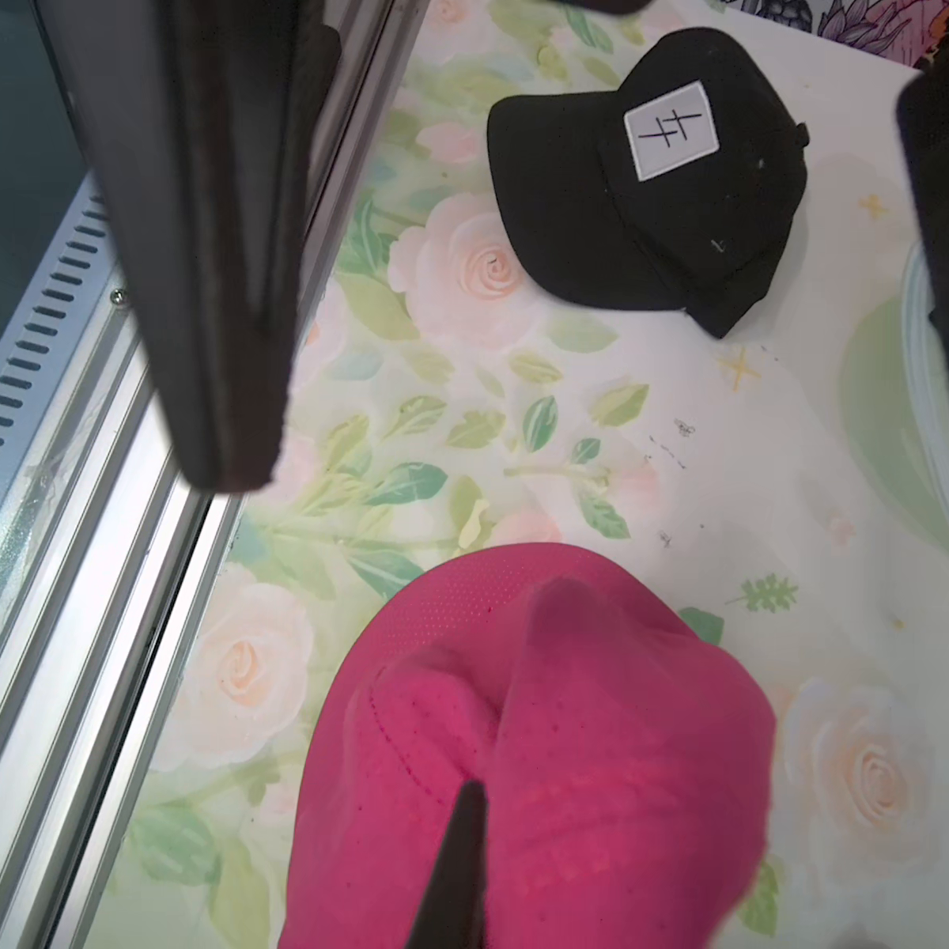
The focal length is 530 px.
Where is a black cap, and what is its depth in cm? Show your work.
Position in the image: (659, 172)
Edges: (517, 255), (807, 141)
Span in pixels = sqrt((807 - 517)^2 + (255 - 141)^2) = 312 px
Physical span: about 19.8 cm
Distance from the camera = focal length * physical span / span in pixels = 530 * 19.8 / 312 = 33.6 cm
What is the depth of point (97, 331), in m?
0.311
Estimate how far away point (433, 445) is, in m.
0.315
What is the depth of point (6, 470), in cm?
28.7
